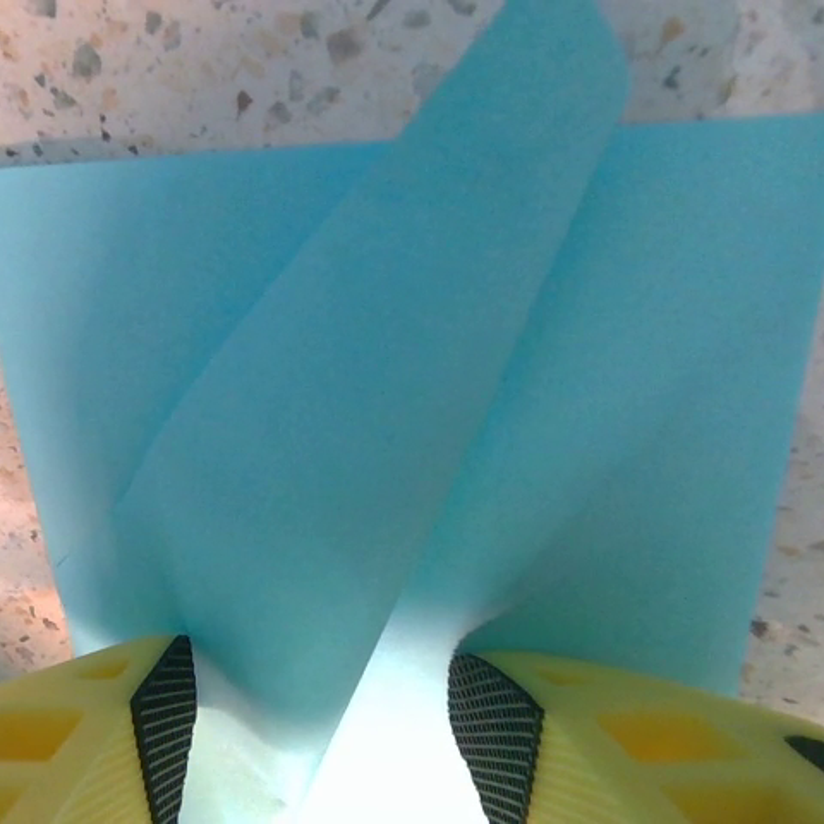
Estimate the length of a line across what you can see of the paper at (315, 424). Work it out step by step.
Physical size: about 9.8 cm
Opposite edges: (36, 498), (816, 292)
Apparent size = sqrt((816 - 36)^2 + (498 - 292)^2) = 807 px
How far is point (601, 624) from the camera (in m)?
0.080
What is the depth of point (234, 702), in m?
0.102
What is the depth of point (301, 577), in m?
0.089
